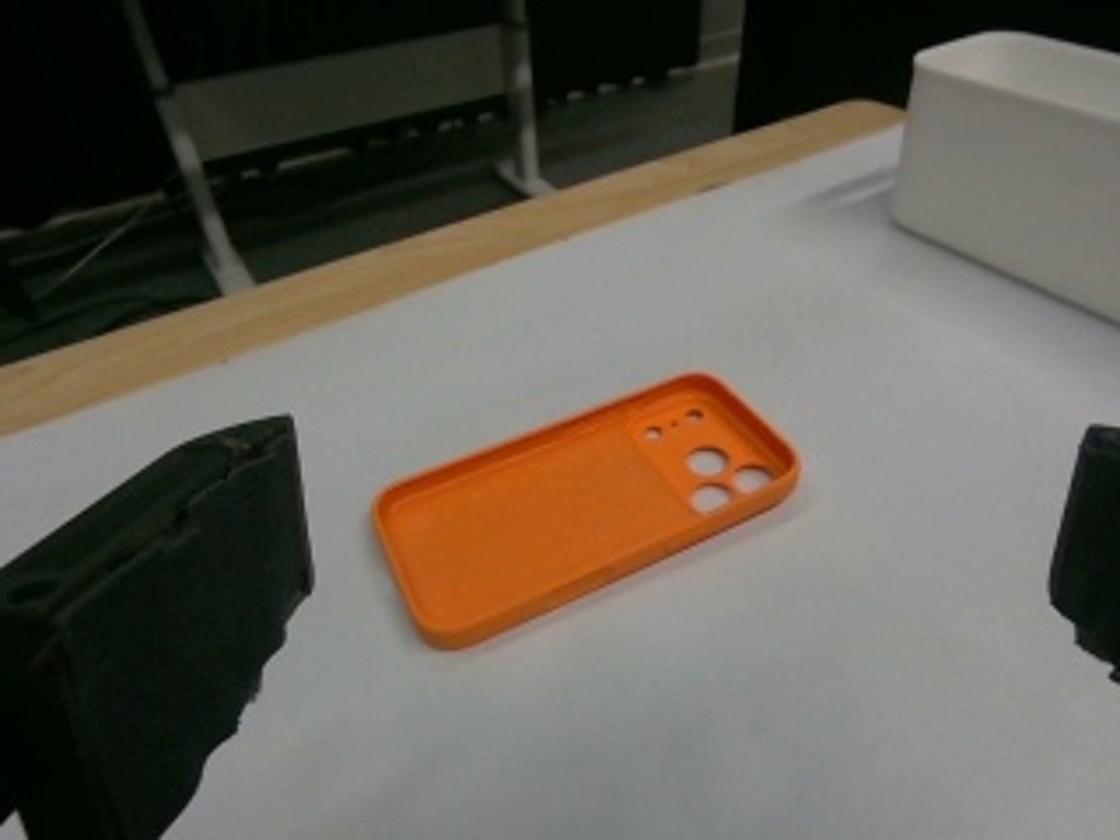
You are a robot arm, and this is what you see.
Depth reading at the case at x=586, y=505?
around 28.6 cm

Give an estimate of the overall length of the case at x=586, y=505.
around 15.3 cm

